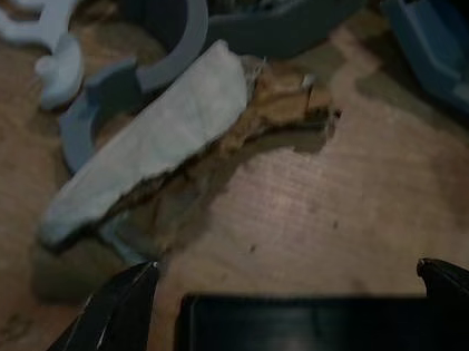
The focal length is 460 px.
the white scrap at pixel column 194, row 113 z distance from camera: 14 centimeters
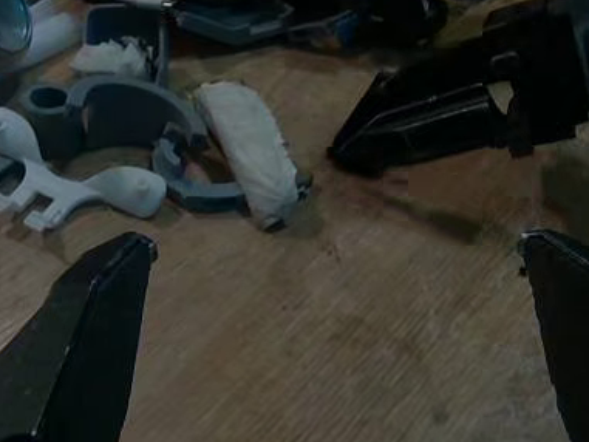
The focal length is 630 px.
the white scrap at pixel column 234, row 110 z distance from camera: 31 centimeters
